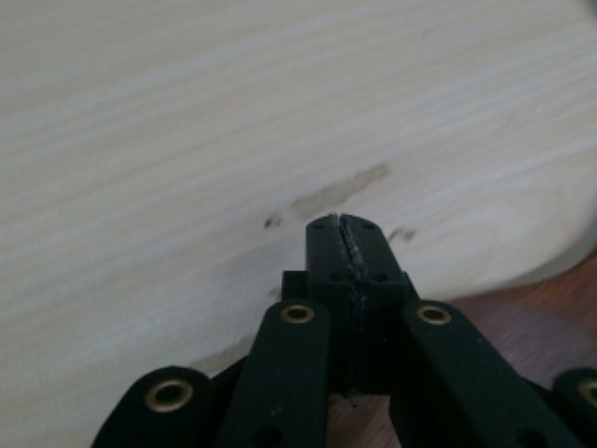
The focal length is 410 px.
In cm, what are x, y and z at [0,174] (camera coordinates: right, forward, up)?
(-11.2, 15.3, 1.9)

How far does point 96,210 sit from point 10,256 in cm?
3.1

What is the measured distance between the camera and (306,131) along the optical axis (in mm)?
159

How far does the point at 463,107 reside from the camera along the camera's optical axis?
0.535 feet

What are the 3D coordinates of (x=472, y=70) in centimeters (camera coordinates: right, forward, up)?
(7.5, 17.3, 6.6)

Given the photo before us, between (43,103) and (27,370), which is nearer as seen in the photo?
(27,370)

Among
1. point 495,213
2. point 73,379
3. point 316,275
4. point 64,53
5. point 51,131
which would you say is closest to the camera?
point 316,275

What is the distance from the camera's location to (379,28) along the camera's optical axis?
0.612ft

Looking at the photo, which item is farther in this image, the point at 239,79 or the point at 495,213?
the point at 239,79

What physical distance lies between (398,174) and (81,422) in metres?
0.13

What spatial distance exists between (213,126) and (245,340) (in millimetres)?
86

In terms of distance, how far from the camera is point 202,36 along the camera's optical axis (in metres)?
0.19

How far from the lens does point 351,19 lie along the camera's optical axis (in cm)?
19.0

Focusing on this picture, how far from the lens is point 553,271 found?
5.14 inches

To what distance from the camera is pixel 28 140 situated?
0.16 metres

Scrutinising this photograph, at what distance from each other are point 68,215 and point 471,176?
146 millimetres

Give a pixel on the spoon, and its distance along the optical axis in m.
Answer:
(564, 308), 0.102 m

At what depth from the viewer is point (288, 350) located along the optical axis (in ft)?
0.20
